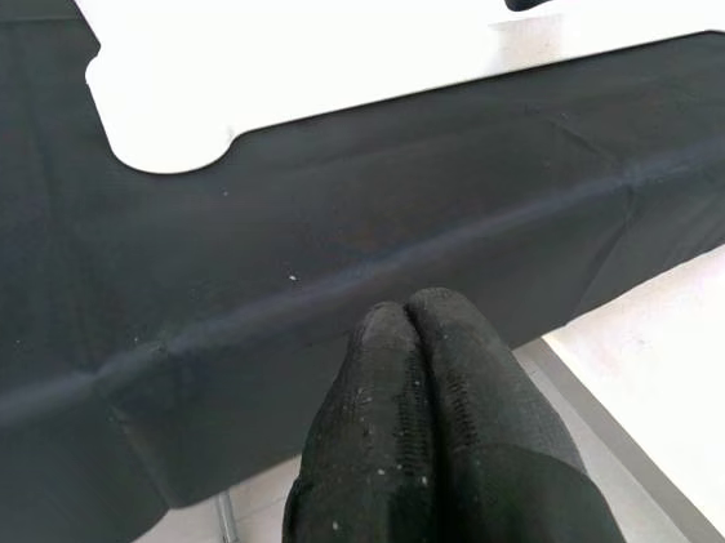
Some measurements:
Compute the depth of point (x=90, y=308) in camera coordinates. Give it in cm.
20.4
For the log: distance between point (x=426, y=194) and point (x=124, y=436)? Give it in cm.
17.7
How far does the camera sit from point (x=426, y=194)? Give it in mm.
272
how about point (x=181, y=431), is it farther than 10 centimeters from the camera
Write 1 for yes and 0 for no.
1
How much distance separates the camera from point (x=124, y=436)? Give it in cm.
21.9
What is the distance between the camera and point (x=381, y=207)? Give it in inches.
10.3
